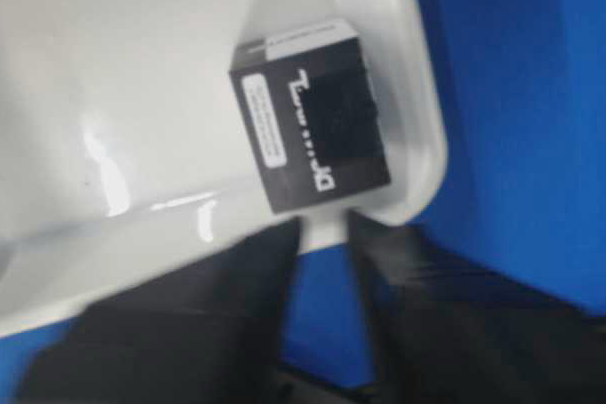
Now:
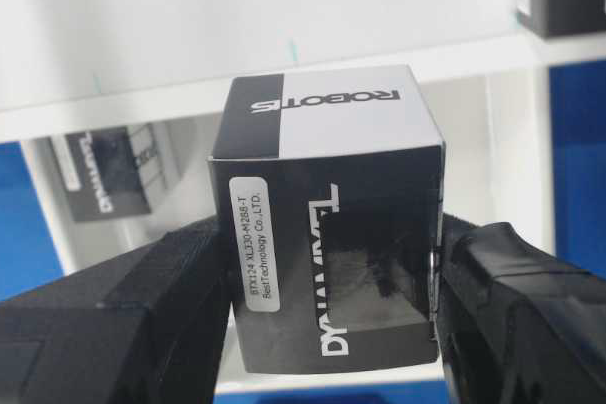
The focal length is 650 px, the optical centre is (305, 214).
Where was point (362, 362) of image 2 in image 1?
moved
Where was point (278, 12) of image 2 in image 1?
out of view
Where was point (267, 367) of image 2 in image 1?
moved
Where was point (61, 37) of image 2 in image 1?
out of view
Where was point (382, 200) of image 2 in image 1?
moved
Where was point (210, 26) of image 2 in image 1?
out of view
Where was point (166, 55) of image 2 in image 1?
out of view
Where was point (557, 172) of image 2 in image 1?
out of view
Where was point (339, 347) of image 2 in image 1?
moved
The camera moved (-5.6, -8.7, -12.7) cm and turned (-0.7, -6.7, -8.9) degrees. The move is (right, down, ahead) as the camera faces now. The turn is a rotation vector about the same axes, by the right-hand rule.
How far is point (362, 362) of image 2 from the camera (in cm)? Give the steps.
Match in image 1: it moved, so can't triangulate
Depth by eye ≈ 15.3 cm
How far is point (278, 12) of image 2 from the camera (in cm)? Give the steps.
Match in image 1: out of view, so can't triangulate
Depth by eye ≈ 28.7 cm
